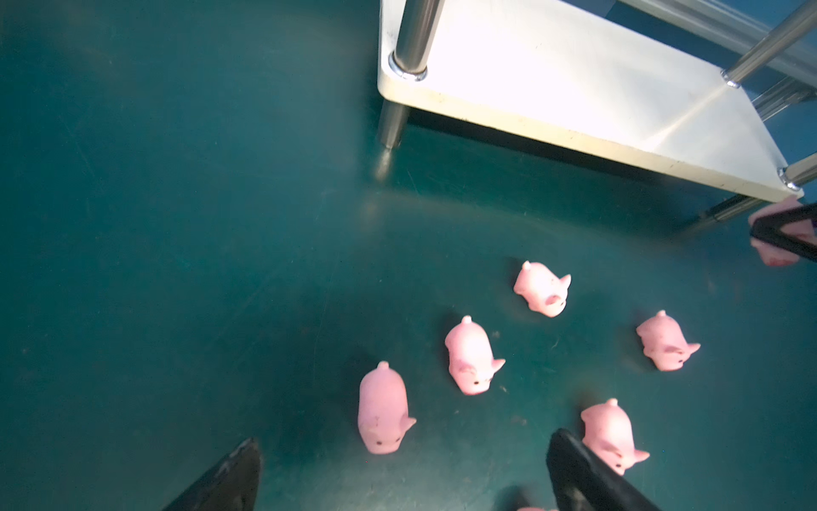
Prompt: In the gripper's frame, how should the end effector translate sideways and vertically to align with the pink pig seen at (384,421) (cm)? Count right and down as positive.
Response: [-0.9, 5.4]

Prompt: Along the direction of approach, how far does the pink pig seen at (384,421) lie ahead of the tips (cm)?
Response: 5.3

